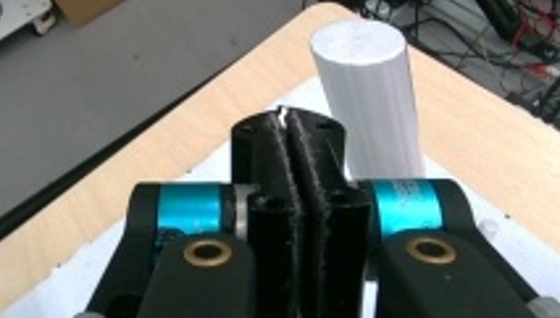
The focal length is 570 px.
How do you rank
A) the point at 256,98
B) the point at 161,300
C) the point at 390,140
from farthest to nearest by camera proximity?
the point at 256,98 → the point at 390,140 → the point at 161,300

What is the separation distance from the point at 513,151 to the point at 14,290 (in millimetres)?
403

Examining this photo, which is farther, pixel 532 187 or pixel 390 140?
pixel 532 187

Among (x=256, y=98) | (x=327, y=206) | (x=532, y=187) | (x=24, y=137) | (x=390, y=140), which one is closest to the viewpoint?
(x=327, y=206)

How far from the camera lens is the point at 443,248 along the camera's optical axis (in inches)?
2.92

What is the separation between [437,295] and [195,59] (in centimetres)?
153.0

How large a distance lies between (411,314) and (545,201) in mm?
356

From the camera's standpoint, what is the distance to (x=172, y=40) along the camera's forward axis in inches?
63.71

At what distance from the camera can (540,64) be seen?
1.253m

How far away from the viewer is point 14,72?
174.4cm

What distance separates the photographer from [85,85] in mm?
1606

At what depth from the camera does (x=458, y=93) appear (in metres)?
0.456

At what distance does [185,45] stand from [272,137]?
1.538 m

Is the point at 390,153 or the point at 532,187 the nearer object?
the point at 390,153

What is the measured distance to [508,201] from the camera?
39.1 centimetres

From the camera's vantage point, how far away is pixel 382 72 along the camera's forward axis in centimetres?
12.4

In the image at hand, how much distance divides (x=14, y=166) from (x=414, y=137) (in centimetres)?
154.3

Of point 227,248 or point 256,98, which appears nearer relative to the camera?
point 227,248

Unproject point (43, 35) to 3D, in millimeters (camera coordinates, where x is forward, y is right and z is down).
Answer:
(1811, -784, -409)

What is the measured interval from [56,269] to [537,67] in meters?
1.112

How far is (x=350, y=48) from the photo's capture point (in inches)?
4.89

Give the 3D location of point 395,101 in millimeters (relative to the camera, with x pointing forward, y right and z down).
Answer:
(132, 26, -13)

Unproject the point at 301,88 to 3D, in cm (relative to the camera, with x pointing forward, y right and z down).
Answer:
(48.7, 1.7, -6.0)
